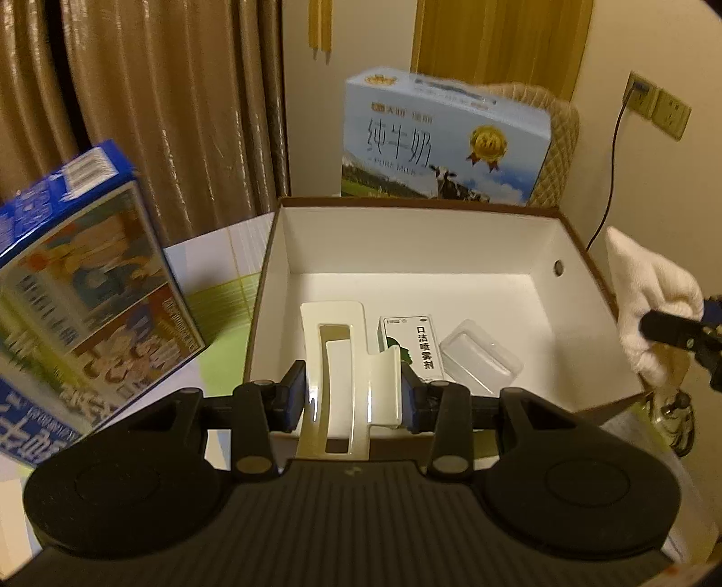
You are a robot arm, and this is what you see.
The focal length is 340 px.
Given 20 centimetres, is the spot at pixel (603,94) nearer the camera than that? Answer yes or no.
No
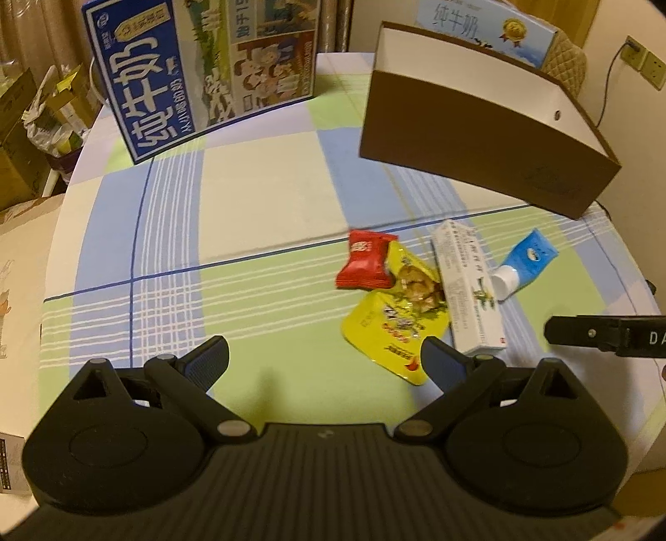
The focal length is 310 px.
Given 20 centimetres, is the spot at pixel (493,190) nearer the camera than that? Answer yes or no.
No
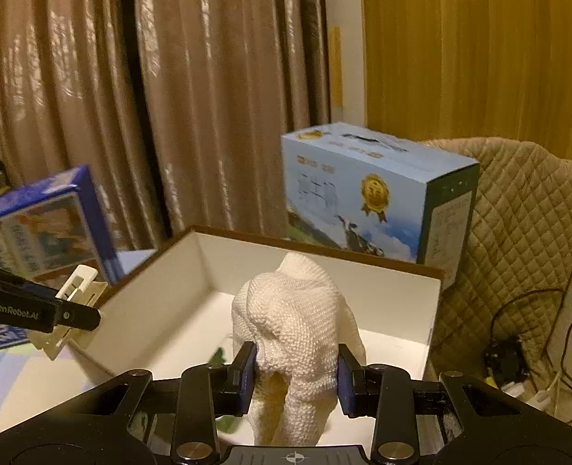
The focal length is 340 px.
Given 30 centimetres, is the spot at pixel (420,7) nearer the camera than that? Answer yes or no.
No
